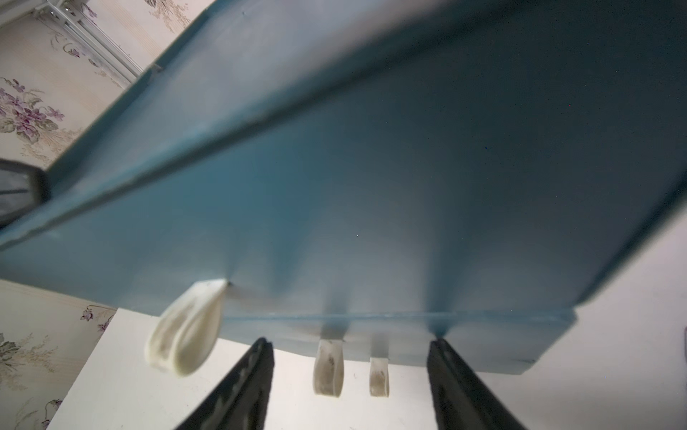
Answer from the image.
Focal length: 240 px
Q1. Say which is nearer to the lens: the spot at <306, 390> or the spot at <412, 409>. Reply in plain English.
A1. The spot at <412, 409> sits closer.

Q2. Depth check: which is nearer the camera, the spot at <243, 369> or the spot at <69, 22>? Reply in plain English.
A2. Going with the spot at <243, 369>.

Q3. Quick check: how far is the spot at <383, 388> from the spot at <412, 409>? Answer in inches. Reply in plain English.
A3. Straight line: 1.8 inches.

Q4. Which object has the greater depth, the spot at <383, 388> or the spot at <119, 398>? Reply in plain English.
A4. The spot at <119, 398> is the more distant one.

